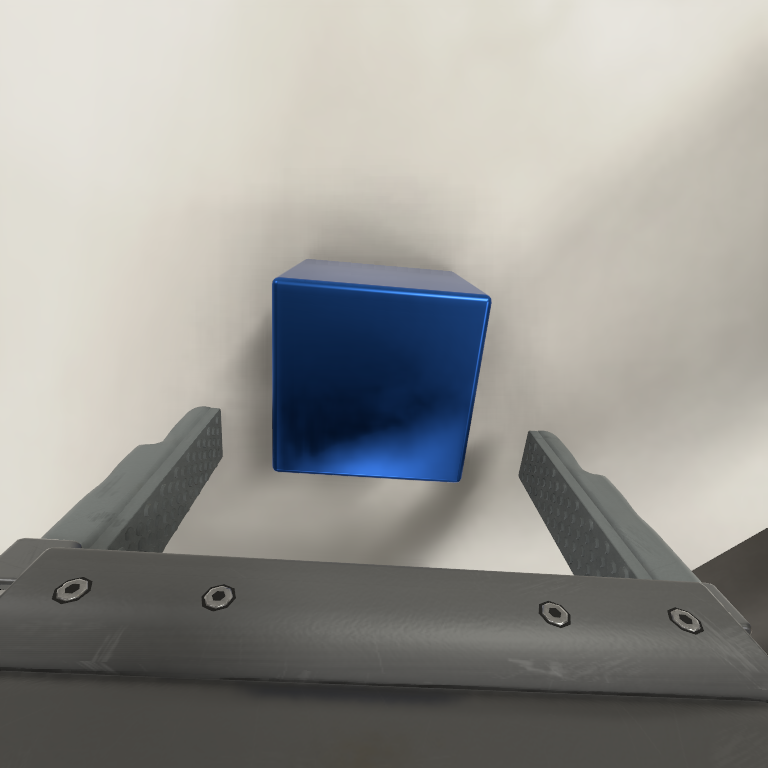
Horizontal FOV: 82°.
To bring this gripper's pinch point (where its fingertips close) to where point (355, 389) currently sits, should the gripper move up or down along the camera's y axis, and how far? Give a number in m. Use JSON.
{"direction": "up", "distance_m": 0.020}

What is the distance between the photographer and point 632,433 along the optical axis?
203mm

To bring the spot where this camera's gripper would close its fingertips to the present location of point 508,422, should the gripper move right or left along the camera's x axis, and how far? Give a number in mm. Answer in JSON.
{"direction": "right", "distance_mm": 60}

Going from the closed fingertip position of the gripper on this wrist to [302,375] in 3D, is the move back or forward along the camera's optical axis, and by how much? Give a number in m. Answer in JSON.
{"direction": "back", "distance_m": 0.037}

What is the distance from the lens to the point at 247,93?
152 millimetres

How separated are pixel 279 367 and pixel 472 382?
0.055 meters

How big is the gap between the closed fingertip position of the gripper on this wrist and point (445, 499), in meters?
0.069

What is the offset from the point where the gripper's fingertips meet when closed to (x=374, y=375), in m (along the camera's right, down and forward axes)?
(0.001, -0.024, -0.036)

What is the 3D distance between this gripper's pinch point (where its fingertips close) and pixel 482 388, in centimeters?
5.9

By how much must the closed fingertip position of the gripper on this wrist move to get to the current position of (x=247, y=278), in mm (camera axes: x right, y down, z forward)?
(-51, -63, 12)

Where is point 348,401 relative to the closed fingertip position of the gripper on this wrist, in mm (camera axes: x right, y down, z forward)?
(-7, -17, -34)

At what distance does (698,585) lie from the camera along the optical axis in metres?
0.076

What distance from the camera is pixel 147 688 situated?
51 mm

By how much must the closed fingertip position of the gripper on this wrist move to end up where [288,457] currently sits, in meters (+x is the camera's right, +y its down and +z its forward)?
(-0.026, 0.001, -0.028)

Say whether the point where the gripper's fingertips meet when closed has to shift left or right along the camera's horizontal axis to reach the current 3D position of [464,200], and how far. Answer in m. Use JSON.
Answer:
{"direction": "right", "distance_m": 0.034}

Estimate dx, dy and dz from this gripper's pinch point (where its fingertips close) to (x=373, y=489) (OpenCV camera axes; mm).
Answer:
(-2, 28, 47)

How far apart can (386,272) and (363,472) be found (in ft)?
0.219

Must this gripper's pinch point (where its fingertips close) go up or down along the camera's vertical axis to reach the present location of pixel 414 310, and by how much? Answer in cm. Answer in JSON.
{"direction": "up", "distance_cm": 4.2}

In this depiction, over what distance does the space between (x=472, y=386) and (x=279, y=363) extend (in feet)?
0.182

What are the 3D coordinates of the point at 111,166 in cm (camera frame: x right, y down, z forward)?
(-9.8, -7.8, 15.9)
